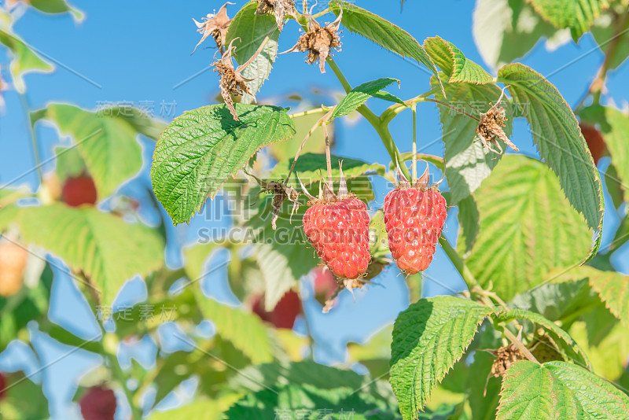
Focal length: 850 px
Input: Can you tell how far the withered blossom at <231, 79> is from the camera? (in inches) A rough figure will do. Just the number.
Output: 8
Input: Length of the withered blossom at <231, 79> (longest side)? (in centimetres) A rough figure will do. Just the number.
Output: 2
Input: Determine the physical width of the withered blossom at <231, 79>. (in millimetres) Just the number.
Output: 8
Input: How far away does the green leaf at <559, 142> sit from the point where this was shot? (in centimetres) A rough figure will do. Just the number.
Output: 22
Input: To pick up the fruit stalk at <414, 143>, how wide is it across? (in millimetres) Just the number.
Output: 1
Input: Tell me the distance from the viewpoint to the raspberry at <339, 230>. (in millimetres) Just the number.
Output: 201
